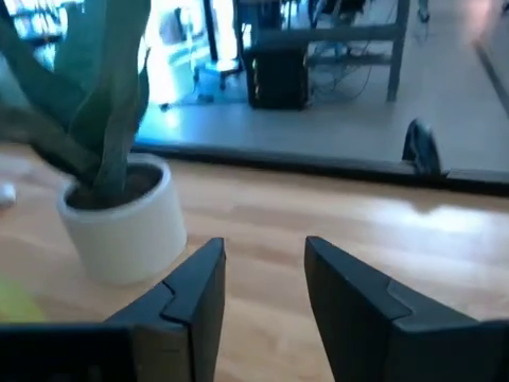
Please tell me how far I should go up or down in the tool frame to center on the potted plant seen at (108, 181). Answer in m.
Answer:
Down by 0.032 m.
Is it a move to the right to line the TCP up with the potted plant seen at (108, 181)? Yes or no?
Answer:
No.
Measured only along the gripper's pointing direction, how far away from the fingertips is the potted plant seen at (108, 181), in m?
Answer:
Roughly 0.159 m.
